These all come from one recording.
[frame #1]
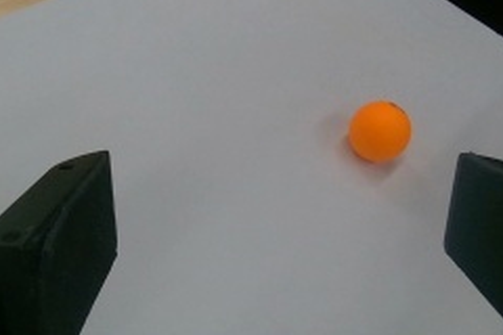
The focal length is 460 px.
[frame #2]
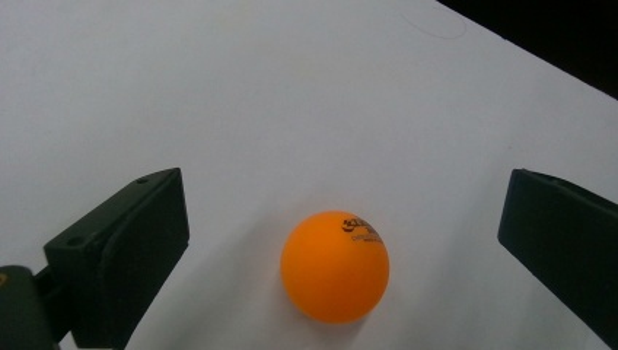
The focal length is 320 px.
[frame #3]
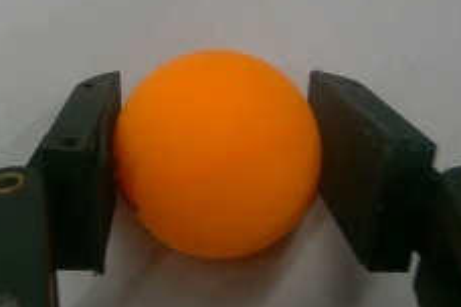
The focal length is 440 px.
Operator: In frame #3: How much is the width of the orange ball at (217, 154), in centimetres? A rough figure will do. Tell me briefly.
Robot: The orange ball at (217, 154): about 4 centimetres.
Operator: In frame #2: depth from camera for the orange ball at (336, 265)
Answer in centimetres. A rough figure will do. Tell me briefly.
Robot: 10 centimetres.
